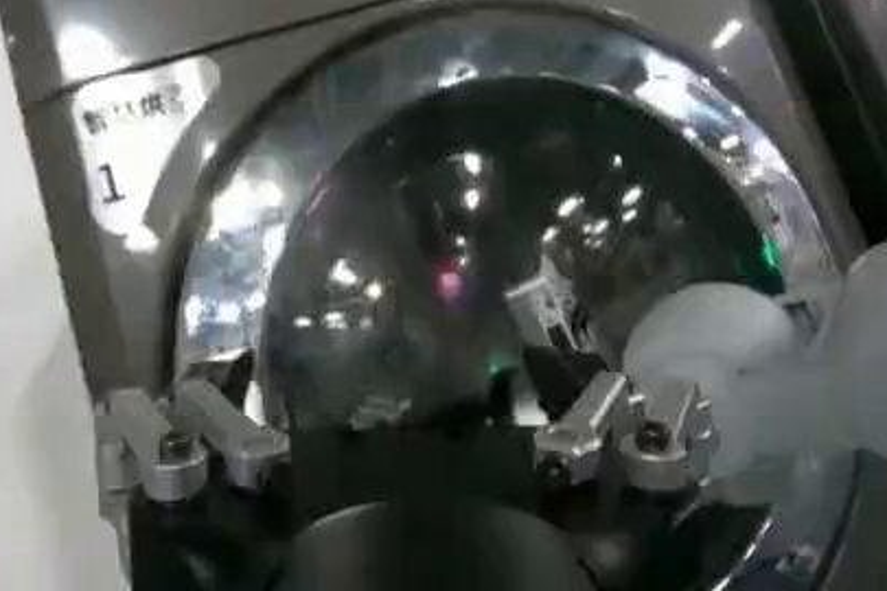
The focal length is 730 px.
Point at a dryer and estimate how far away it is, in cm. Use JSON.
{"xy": [417, 121], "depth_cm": 57.7}
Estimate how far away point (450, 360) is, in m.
0.573
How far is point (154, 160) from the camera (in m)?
0.563
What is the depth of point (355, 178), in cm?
56.7
